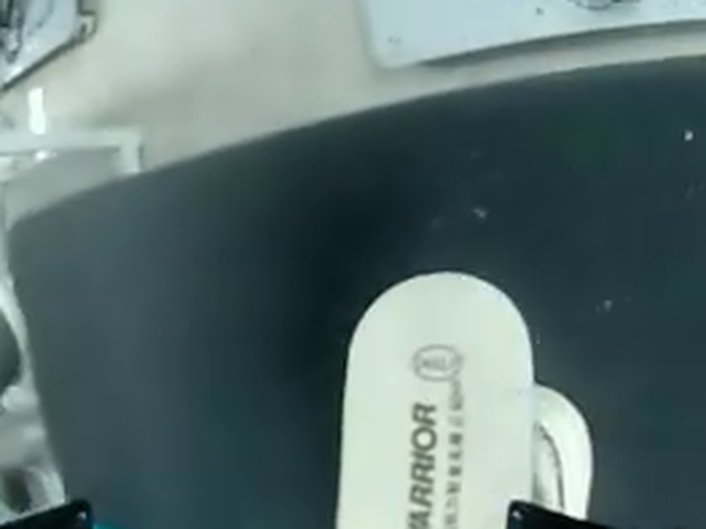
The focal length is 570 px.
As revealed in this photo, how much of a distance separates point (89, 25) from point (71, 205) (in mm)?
1340

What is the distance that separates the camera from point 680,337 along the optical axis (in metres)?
0.263

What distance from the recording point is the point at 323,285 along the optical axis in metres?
0.372

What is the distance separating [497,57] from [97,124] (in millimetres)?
1213

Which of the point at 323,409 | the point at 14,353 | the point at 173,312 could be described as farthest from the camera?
the point at 173,312

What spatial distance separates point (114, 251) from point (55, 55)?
154.7 cm

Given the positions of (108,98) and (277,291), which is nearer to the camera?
(277,291)

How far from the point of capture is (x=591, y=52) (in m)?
0.888

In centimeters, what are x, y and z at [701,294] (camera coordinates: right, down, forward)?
(18.2, 1.1, 25.5)

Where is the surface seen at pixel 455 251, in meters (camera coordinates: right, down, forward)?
(0.059, -0.008, 0.323)

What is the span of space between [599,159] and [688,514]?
206 mm

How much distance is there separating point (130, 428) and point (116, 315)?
0.116 metres

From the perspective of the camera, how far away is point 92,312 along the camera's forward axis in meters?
0.515

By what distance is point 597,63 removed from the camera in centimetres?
88.5

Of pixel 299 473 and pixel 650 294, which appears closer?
pixel 650 294

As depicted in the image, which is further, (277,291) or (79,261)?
(79,261)

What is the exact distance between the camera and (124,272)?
18.82 inches

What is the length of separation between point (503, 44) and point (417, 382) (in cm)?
86.8

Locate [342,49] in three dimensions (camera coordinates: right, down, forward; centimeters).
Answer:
(-1.5, -45.6, 114.6)

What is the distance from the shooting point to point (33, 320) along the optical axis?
588 mm

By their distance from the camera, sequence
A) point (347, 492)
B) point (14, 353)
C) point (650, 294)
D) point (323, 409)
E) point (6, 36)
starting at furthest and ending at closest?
1. point (6, 36)
2. point (323, 409)
3. point (14, 353)
4. point (650, 294)
5. point (347, 492)

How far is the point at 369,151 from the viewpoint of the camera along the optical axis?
342mm

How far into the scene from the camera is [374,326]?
198 millimetres
